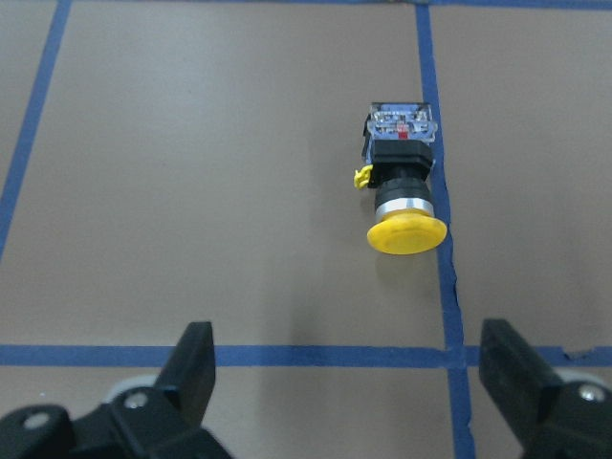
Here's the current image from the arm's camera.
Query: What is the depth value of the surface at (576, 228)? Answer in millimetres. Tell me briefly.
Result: The surface at (576, 228) sits 241 millimeters from the camera.
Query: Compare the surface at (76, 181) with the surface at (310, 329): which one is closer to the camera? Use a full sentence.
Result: Between the surface at (76, 181) and the surface at (310, 329), the one more in the foreground is the surface at (310, 329).
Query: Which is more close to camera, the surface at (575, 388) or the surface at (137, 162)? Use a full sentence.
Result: Checking the surface at (575, 388) against the surface at (137, 162), the one with less depth is the surface at (575, 388).
